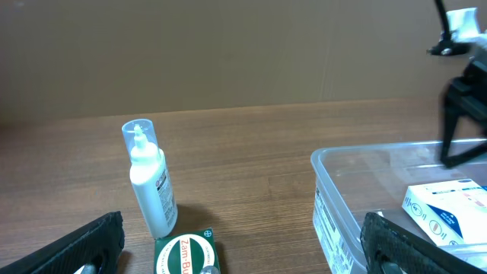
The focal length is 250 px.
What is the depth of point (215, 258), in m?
0.240
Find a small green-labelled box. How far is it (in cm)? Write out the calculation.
Position in the image: (185, 255)
Edges: (154, 252), (215, 250)
Size in pixels = √((215 − 154)² + (252 − 250)²) = 61 px
True size ≈ 6.1 cm
Depth = focal length × true size / size in pixels = 250 × 6.1 / 61 = 25.0 cm
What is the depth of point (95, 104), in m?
0.582
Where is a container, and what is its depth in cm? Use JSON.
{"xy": [366, 173], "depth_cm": 29.0}
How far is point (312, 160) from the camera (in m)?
0.256
